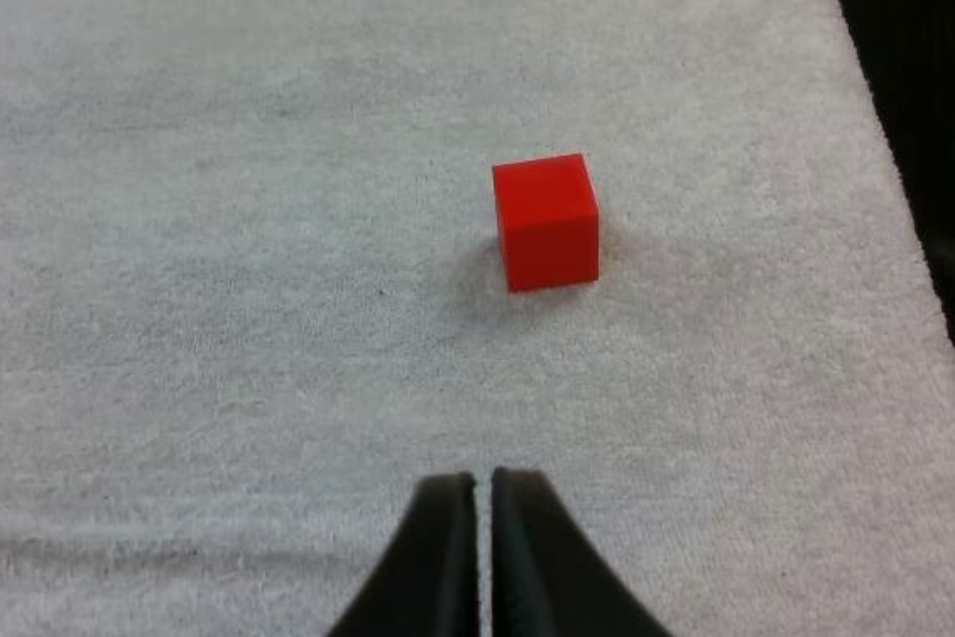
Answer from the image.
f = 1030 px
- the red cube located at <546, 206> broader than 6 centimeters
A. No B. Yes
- A
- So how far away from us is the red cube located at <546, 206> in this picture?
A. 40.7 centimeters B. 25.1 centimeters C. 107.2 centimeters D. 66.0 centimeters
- A
